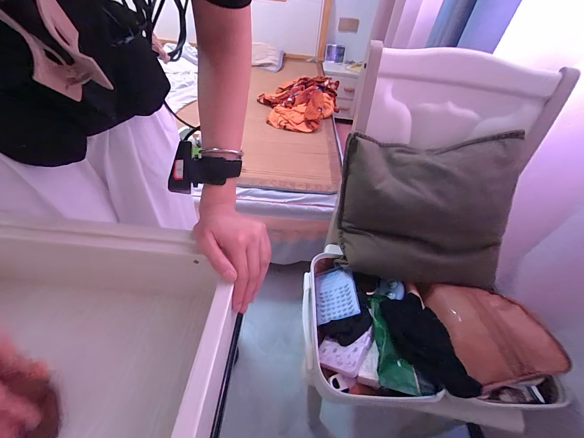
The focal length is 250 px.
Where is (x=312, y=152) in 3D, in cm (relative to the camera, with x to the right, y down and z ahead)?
(8.9, -28.5, 107.1)

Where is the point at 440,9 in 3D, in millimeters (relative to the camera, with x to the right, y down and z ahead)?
(629, -889, 1056)

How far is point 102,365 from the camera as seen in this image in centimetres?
33.0

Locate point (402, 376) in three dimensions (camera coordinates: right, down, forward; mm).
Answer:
(193, 277, 437)

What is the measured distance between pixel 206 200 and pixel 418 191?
0.399m

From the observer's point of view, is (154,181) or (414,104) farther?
(414,104)

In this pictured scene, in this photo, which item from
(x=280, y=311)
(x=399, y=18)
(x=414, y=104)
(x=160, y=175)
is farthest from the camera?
(x=399, y=18)

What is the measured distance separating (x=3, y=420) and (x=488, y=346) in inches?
26.73

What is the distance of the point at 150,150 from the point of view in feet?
1.505

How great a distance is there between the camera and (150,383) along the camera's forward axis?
12.81 inches

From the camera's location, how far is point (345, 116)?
2.022 meters

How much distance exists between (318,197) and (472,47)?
70.9 centimetres

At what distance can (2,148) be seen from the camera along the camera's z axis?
0.316m

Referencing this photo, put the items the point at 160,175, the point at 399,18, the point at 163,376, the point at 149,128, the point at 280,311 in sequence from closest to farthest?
the point at 163,376, the point at 149,128, the point at 160,175, the point at 280,311, the point at 399,18

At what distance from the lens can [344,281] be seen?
23.19 inches

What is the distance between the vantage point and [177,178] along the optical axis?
33.4 centimetres

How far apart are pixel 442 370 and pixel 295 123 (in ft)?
3.606

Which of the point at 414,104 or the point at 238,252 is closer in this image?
the point at 238,252

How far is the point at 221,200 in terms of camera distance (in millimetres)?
324

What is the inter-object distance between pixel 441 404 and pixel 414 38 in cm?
148.6

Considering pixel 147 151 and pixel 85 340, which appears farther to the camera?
pixel 147 151

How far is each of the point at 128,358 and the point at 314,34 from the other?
2.587 meters

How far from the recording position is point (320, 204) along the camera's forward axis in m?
0.828
